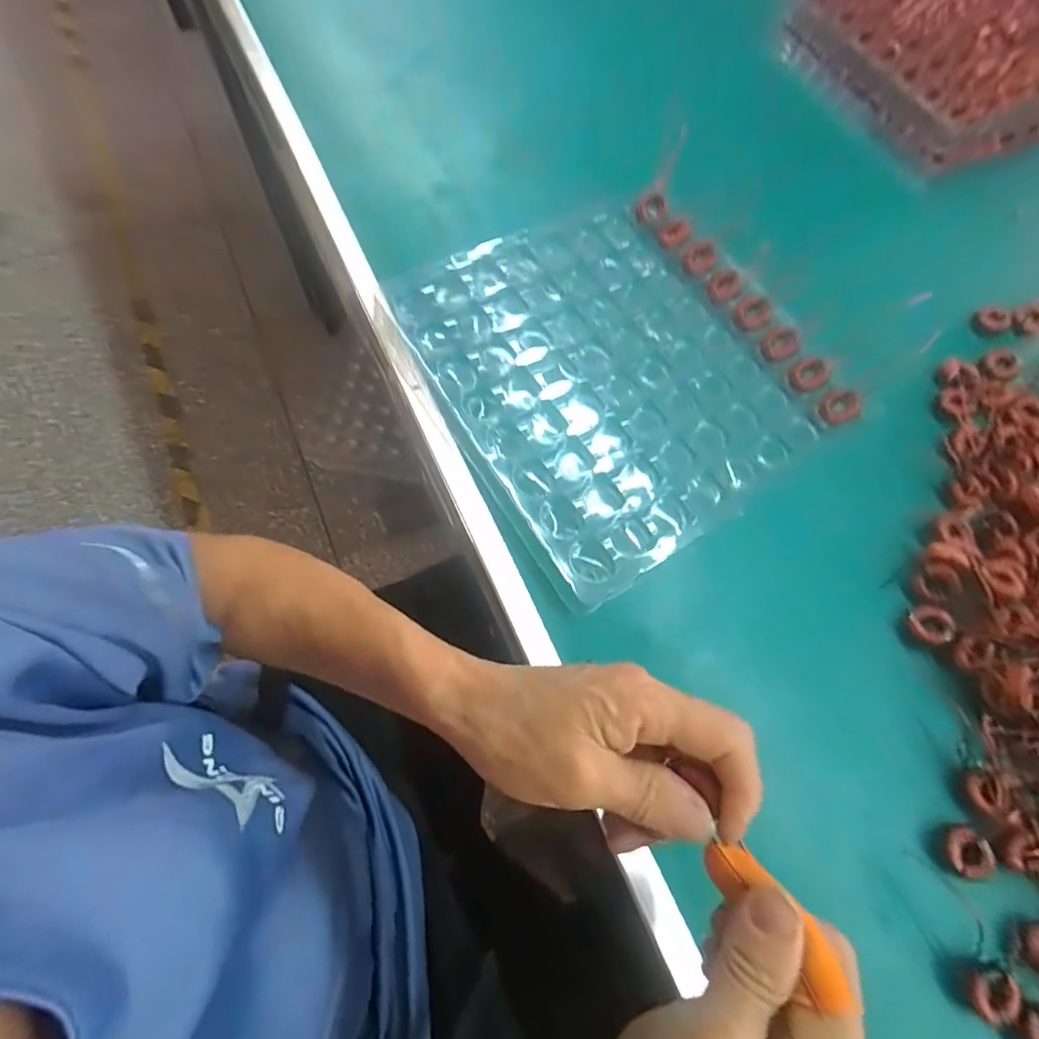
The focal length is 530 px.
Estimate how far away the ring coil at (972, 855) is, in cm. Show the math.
Edges: (968, 825), (968, 880)
Real size ≈ 3.1 cm
Apparent size = 880 - 825 = 55 px
Distance = focal length × real size / apparent size = 530 × 3.1 / 55 = 29.9 cm
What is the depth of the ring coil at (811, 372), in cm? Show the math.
Edges: (786, 374), (830, 374)
Real size ≈ 3.4 cm
Apparent size = 830 - 786 = 44 px
Distance = focal length × real size / apparent size = 530 × 3.4 / 44 = 41.0 cm
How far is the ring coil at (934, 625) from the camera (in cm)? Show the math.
Edges: (904, 625), (956, 626)
Real size ≈ 3.5 cm
Apparent size = √((956 - 904)² + (626 - 625)²) = 52 px
Distance = focal length × real size / apparent size = 530 × 3.5 / 52 = 35.7 cm
